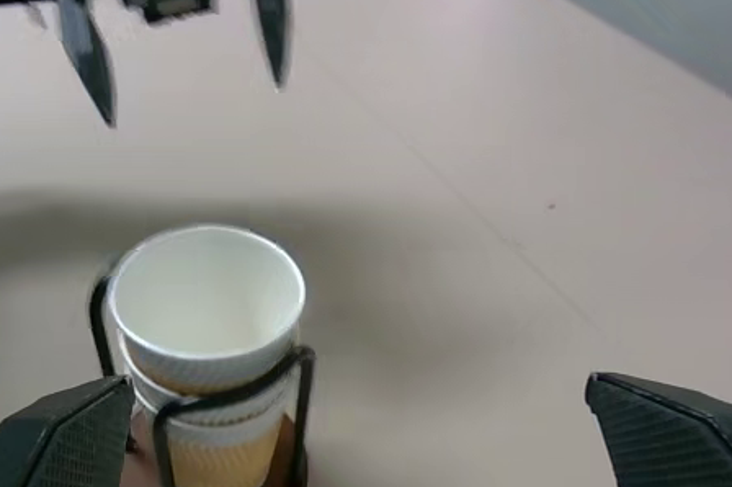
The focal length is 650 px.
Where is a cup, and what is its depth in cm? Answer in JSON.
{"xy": [206, 303], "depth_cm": 27.4}
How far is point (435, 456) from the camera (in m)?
0.35
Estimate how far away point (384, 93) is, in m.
0.60
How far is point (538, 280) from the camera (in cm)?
45.0
